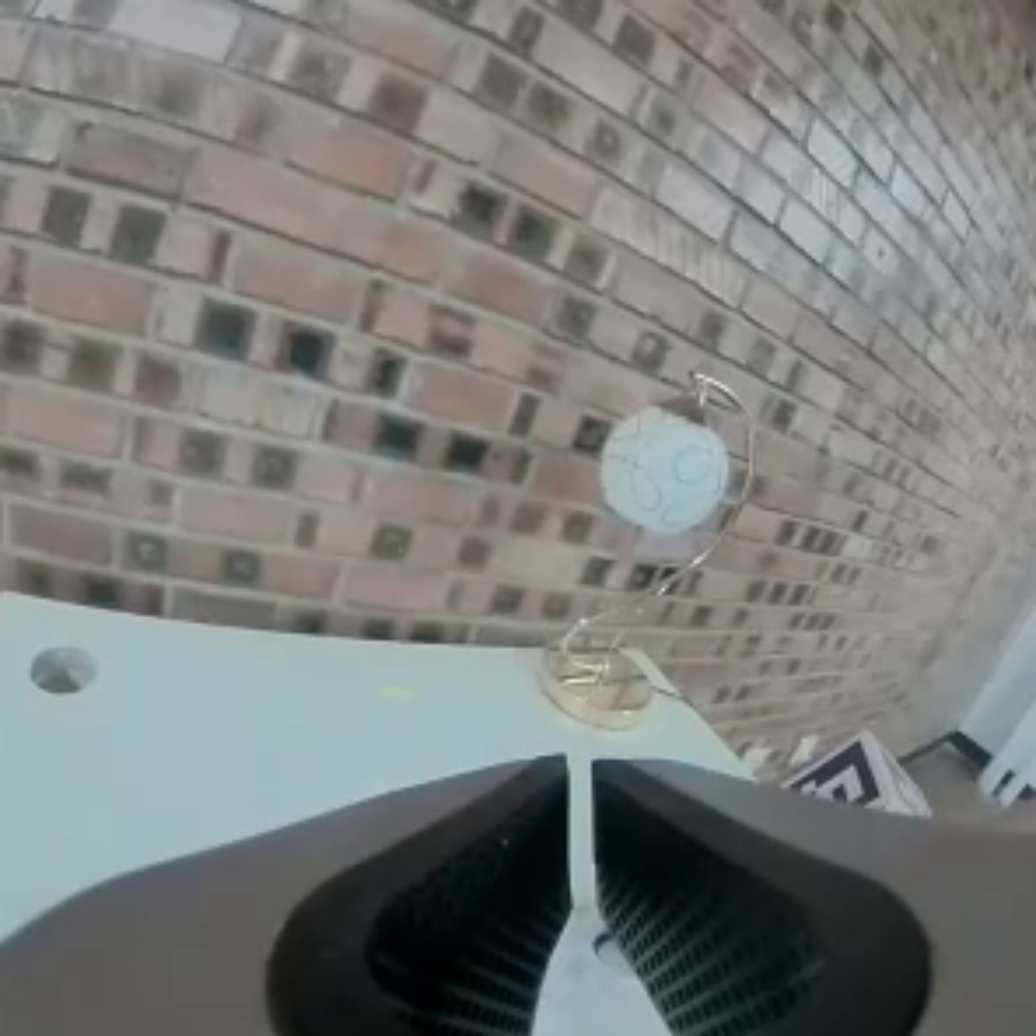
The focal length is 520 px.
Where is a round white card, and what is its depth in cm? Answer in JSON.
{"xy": [666, 474], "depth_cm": 51.9}
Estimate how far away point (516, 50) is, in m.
0.423
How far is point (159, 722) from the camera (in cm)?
34.4
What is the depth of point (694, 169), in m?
0.554
